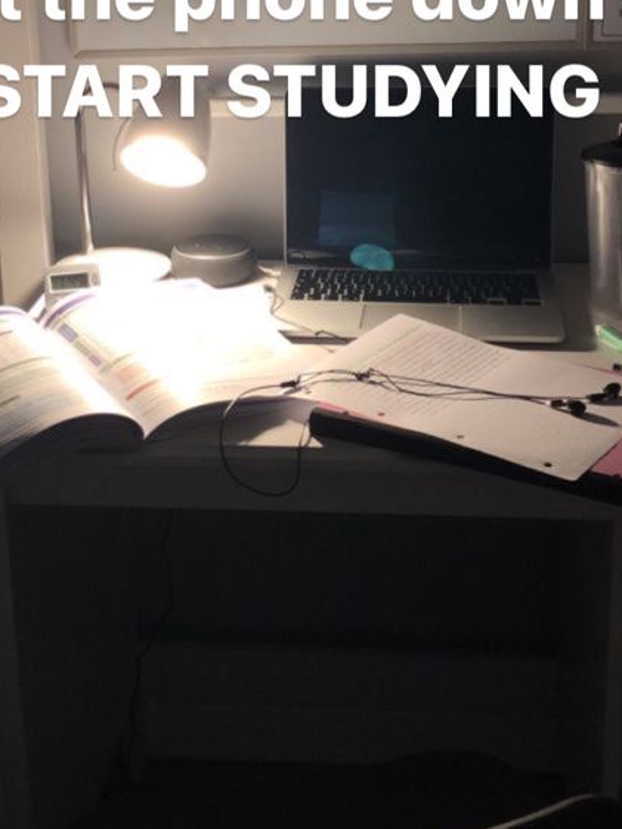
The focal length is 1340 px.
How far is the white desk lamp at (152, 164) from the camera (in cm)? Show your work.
Endpoints: (202, 78), (47, 306)
Physical span ≈ 34.9 cm
Span in pixels = √((202 - 47)² + (306 - 78)²) = 276 px
Distance from the camera = focal length × physical span / span in pixels = 1340 × 34.9 / 276 = 169.4 cm
